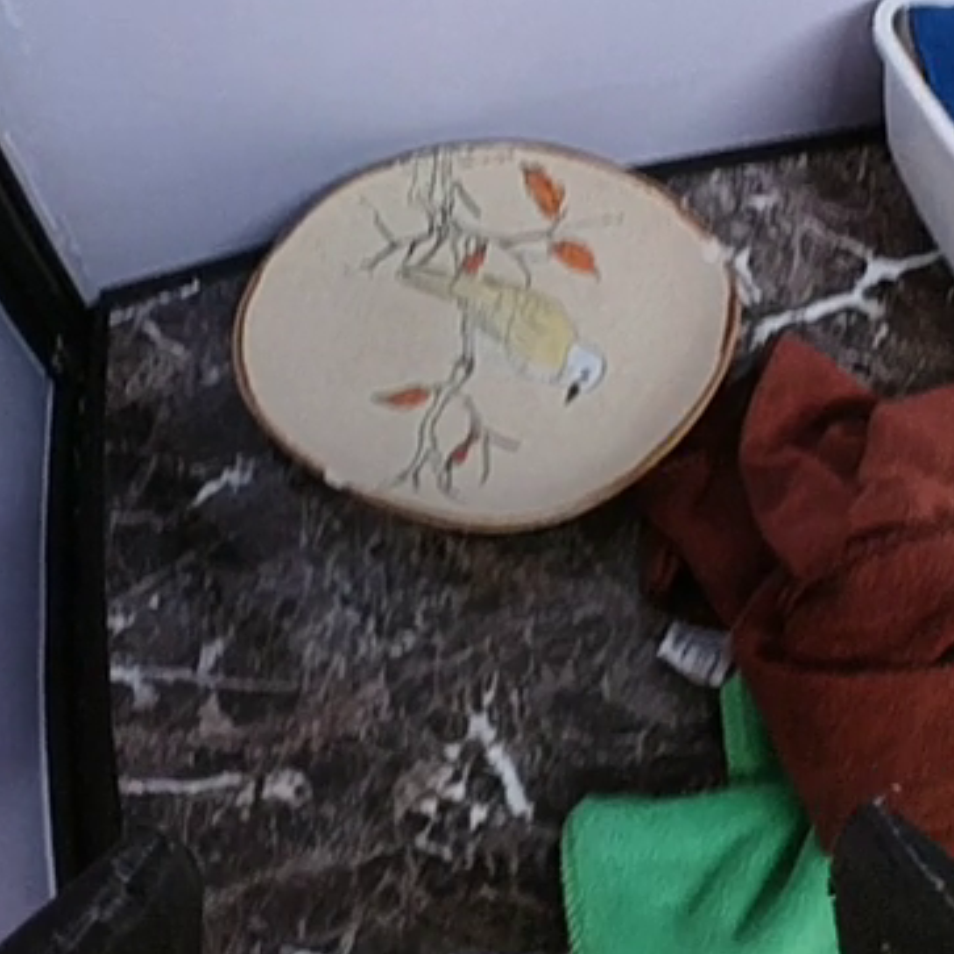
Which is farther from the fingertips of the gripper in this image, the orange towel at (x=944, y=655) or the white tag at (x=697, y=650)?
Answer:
the white tag
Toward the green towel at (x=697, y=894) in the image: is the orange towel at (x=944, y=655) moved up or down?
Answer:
down
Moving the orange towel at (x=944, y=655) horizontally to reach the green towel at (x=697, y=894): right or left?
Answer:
left
